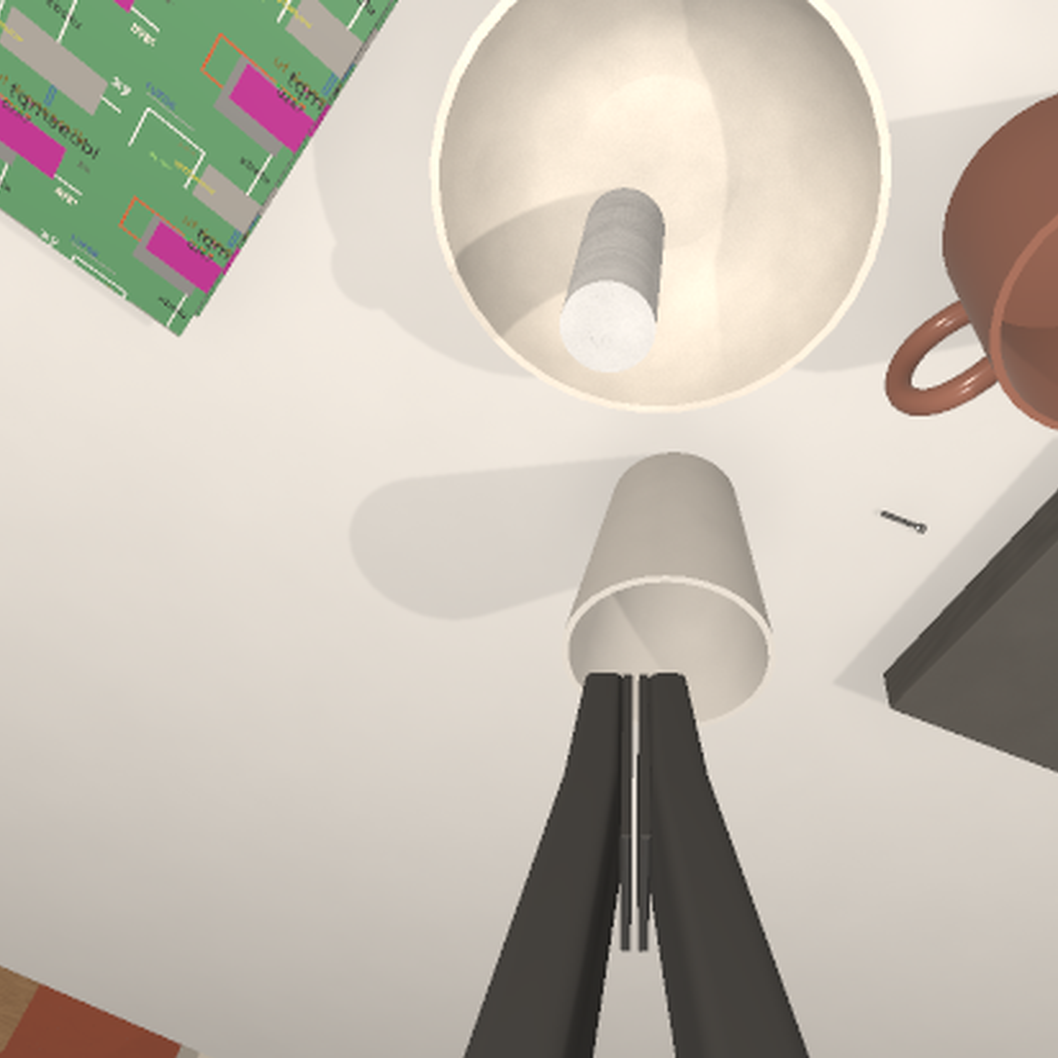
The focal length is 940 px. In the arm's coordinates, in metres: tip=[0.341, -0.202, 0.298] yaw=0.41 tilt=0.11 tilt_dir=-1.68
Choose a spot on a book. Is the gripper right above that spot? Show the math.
Book: pixel (116, 119)
Spot straight below the gripper: (677, 159)
Offset right in the picture ≈ -0.201 m
Offset up in the picture ≈ 0.015 m
Picture right, in the arm's axes = (cos(yaw), sin(yaw)) = (cos(0.41), sin(0.41)) = (0.917, 0.399)
Picture up, in the arm's axes = (-sin(yaw), cos(yaw)) = (-0.399, 0.917)
Move = offset right * picture right + offset up * picture up = -0.201 * (0.917, 0.399) + 0.015 * (-0.399, 0.917) = (-0.190, -0.066) m
Goal = tip + move = (0.341, -0.202) + (-0.190, -0.066) = (0.151, -0.268) m
Length of the move = sqrt((-0.190)^2 + (-0.066)^2) = 0.201 m
Lined up (within 0.02 m)? 0.201 >= 0.02, so no
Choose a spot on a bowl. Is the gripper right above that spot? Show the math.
Bowl: pixel (684, 132)
Spot straight below the gripper: (677, 159)
Offset right in the picture ≈ 0.003 m
Offset up in the picture ≈ 0.009 m
Picture right, in the arm's axes = (cos(yaw), sin(yaw)) = (cos(0.41), sin(0.41)) = (0.917, 0.399)
Picture up, in the arm's axes = (-sin(yaw), cos(yaw)) = (-0.399, 0.917)
Move = offset right * picture right + offset up * picture up = 0.003 * (0.917, 0.399) + 0.009 * (-0.399, 0.917) = (-0.001, 0.009) m
Goal = tip + move = (0.341, -0.202) + (-0.001, 0.009) = (0.340, -0.193) m
Length of the move = sqrt((-0.001)^2 + 0.009^2) = 0.009 m
Lined up (within 0.02 m)? 0.009 < 0.02, so yes
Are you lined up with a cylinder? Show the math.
Cylinder: pixel (615, 283)
Spot straight below the gripper: (677, 159)
Offset right in the picture ≈ -0.016 m
Offset up in the picture ≈ -0.010 m
Picture right, in the arm's axes = (cos(yaw), sin(yaw)) = (cos(0.41), sin(0.41)) = (0.917, 0.399)
Picture up, in the arm's axes = (-sin(yaw), cos(yaw)) = (-0.399, 0.917)
Move = offset right * picture right + offset up * picture up = -0.016 * (0.917, 0.399) + (-0.010) * (-0.399, 0.917) = (-0.011, -0.016) m
Goal = tip + move = (0.341, -0.202) + (-0.011, -0.016) = (0.330, -0.218) m
Length of the move = sqrt((-0.011)^2 + (-0.016)^2) = 0.019 m
Lined up (within 0.02 m)? 0.019 < 0.02, so yes
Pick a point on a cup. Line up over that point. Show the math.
Cup: pixel (674, 625)
Spot straight below the gripper: (677, 159)
Offset right in the picture ≈ 0.009 m
Offset up in the picture ≈ -0.190 m
Picture right, in the arm's axes = (cos(yaw), sin(yaw)) = (cos(0.41), sin(0.41)) = (0.917, 0.399)
Picture up, in the arm's axes = (-sin(yaw), cos(yaw)) = (-0.399, 0.917)
Move = offset right * picture right + offset up * picture up = 0.009 * (0.917, 0.399) + (-0.190) * (-0.399, 0.917) = (0.084, -0.171) m
Goal = tip + move = (0.341, -0.202) + (0.084, -0.171) = (0.425, -0.373) m
Length of the move = sqrt(0.084^2 + (-0.171)^2) = 0.191 m
Lined up before moving (within 0.02 m)? 0.191 >= 0.02, so no
